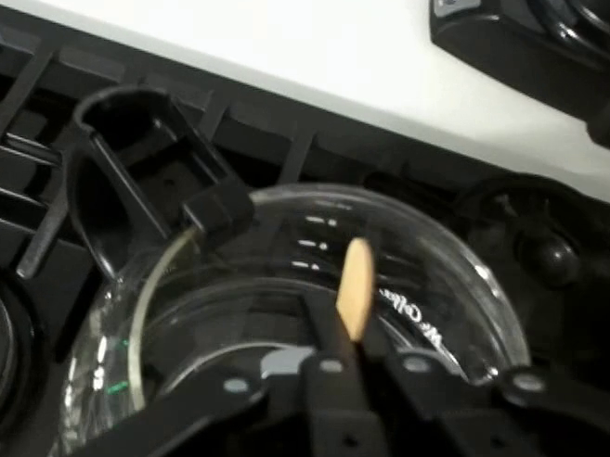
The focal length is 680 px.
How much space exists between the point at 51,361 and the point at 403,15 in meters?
0.325

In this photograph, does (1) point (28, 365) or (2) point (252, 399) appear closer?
(2) point (252, 399)

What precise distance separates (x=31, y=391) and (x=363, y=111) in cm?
25.7

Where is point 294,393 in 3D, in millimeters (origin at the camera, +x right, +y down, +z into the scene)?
(-2, 31, 126)

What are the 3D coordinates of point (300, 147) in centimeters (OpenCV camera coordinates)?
(-0.3, -4.3, 37.0)

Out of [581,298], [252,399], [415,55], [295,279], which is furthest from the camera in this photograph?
[415,55]

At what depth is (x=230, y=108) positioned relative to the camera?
0.375m

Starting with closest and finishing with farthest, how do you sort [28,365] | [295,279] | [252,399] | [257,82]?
1. [252,399]
2. [295,279]
3. [28,365]
4. [257,82]

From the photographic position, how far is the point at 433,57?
46.9 cm

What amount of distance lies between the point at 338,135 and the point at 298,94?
0.067 metres

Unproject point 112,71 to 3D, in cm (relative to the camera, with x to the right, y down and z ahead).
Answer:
(-10.8, -8.8, 37.6)

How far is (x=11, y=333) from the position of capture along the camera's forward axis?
12.68 inches

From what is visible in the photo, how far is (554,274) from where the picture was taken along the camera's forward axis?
1.149ft

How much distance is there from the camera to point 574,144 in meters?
0.454

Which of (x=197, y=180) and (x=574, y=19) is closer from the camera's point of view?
(x=197, y=180)

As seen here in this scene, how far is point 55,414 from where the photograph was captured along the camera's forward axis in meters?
0.318

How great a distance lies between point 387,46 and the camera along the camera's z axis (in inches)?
18.34

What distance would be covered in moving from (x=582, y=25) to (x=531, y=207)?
0.133m

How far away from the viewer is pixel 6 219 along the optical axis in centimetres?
37.1

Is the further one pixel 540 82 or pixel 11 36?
pixel 540 82

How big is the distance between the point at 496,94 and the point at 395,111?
0.231 feet

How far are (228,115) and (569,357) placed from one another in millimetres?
209

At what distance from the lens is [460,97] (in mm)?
456
